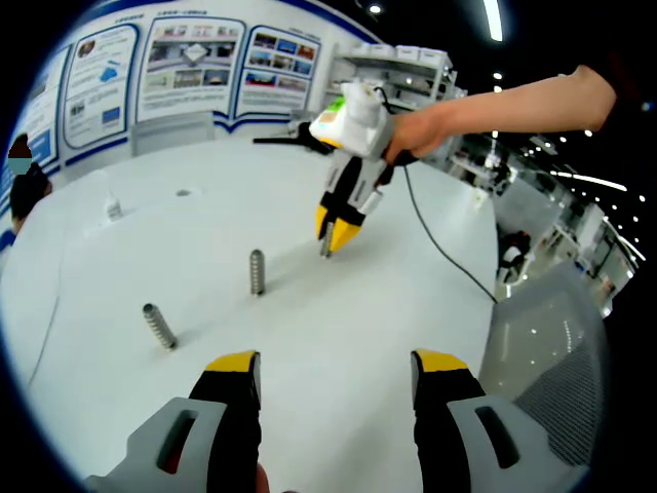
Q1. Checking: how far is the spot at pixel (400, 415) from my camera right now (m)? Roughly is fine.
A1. 0.15

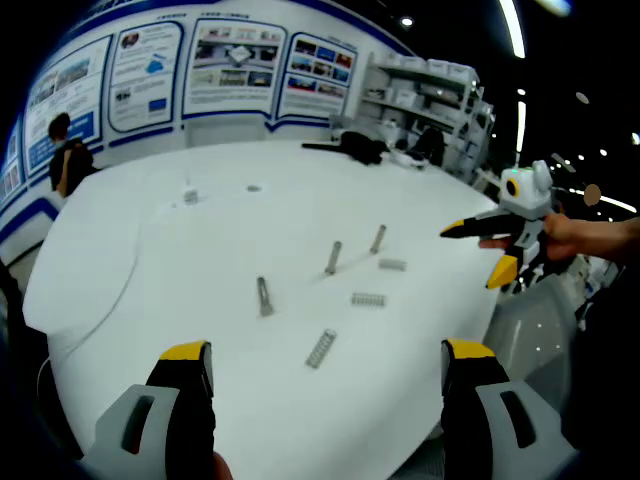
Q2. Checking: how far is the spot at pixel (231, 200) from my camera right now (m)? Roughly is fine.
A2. 0.46

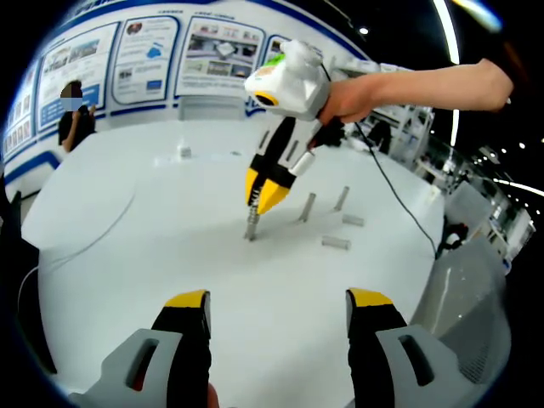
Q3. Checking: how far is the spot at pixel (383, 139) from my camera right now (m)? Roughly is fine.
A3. 1.91

